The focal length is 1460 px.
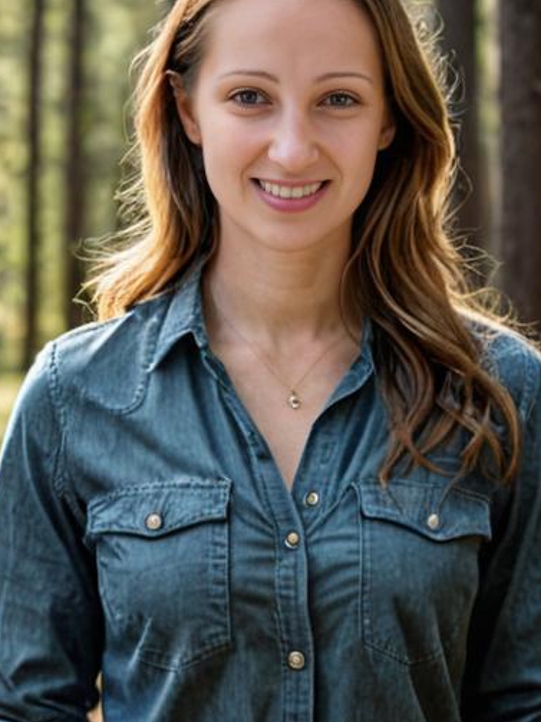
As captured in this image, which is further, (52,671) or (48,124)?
(48,124)

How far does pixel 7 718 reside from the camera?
2932 millimetres

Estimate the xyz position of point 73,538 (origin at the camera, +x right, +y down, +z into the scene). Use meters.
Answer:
(-0.41, 0.37, 3.00)

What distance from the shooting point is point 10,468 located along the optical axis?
3022 millimetres

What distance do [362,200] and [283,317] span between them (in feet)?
0.99

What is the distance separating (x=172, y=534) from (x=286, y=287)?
0.62 metres

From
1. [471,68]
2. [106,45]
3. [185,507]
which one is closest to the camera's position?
[185,507]

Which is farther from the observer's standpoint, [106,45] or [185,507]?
[106,45]

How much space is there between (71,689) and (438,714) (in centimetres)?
76

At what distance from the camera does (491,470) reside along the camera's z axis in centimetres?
291

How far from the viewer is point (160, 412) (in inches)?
117

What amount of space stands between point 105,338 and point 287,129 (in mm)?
597

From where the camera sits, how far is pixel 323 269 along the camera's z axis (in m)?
3.12

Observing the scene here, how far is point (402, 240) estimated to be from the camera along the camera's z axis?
124 inches

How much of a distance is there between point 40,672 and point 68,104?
66.1 feet

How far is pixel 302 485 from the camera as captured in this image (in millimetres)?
2882

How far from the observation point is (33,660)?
292 cm

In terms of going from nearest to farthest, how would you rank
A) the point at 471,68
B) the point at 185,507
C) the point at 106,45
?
1. the point at 185,507
2. the point at 471,68
3. the point at 106,45

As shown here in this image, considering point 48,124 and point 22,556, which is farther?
point 48,124

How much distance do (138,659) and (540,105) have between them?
920cm

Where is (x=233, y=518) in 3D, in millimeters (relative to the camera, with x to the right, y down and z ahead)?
(-73, 307, 2822)

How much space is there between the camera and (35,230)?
21556mm

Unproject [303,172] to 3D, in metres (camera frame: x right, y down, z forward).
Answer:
(0.07, -0.37, 2.92)
